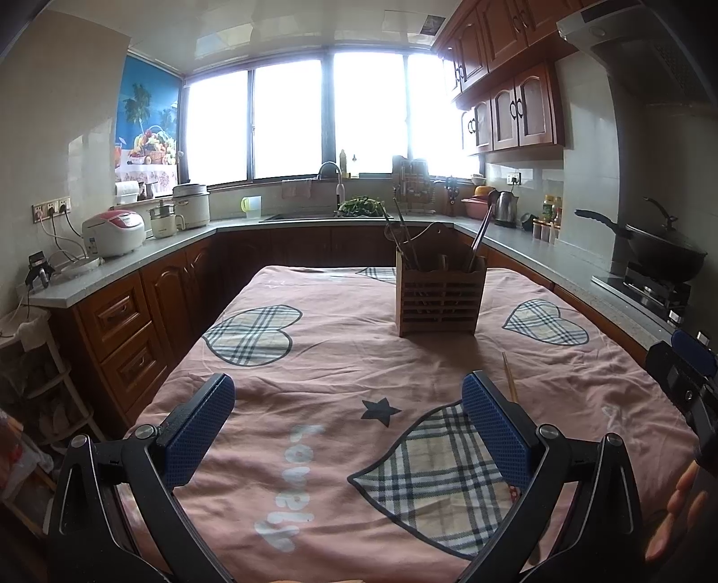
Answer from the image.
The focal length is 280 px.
What is the distance between the camera and the spot at (x=424, y=333)? Use a full sentence.
Answer: The distance from the camera to the spot at (x=424, y=333) is 460 mm.
Figure out the depth difference between the spot at (x=501, y=106) and the closer spot at (x=290, y=350)
Use a full sentence.
Answer: Along the depth axis, the spot at (x=501, y=106) lies beyond the spot at (x=290, y=350) by 709 mm.
What's the depth of the spot at (x=475, y=323) in this frame? Use a full sentence.
Answer: The z-distance from the camera to the spot at (x=475, y=323) is 448 mm.
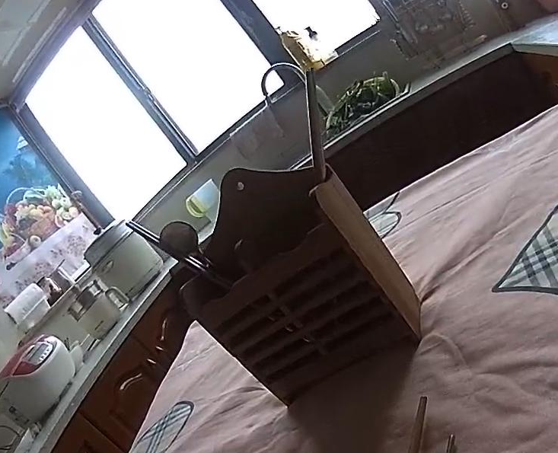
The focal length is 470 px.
What is the distance between the camera and the spot at (x=440, y=29)? Use a full sentence.
Answer: The distance from the camera to the spot at (x=440, y=29) is 1569 mm.
Figure out the depth difference between the spot at (x=234, y=175) and the closer spot at (x=534, y=314)
Use a full sentence.
Answer: Along the depth axis, the spot at (x=234, y=175) lies beyond the spot at (x=534, y=314) by 134 mm.
What's the depth of the spot at (x=371, y=200) in this frame? Use a full sentence.
Answer: The z-distance from the camera to the spot at (x=371, y=200) is 1496 mm.
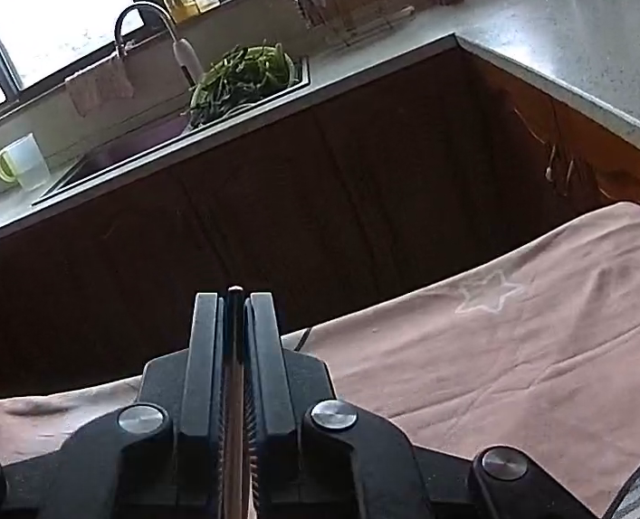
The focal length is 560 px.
What is the distance between the camera and the spot at (x=229, y=243)? Use a full sentence.
Answer: The distance from the camera to the spot at (x=229, y=243) is 1348 mm.
Figure out the depth difference between the spot at (x=319, y=250) and the closer spot at (x=400, y=374)
Use a full sentence.
Answer: Along the depth axis, the spot at (x=319, y=250) lies beyond the spot at (x=400, y=374) by 927 mm.
What's the depth of the spot at (x=52, y=518) in this frame? Use a full sentence.
Answer: The z-distance from the camera to the spot at (x=52, y=518) is 61 mm.
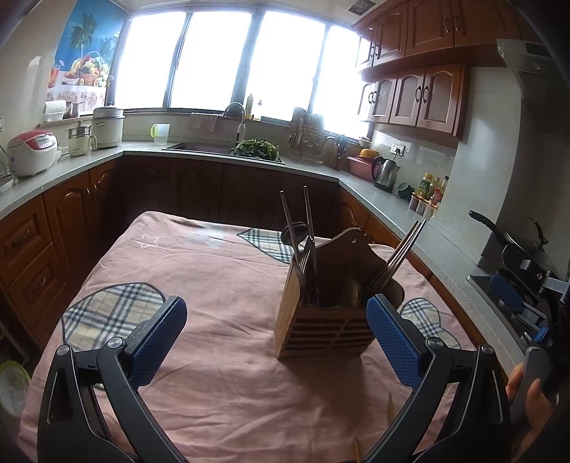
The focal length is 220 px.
What is the distance between the camera and the spot at (x=361, y=182)? Use a full sentence.
Answer: The distance from the camera to the spot at (x=361, y=182) is 1411 mm.
Figure out the depth difference between the spot at (x=270, y=161) and the closer spot at (x=209, y=351)
Use a full sentence.
Answer: Along the depth axis, the spot at (x=270, y=161) lies beyond the spot at (x=209, y=351) by 1059 mm.
What's the depth of the spot at (x=290, y=126) in this frame? Use a full sentence.
Answer: The z-distance from the camera to the spot at (x=290, y=126) is 1529 mm.
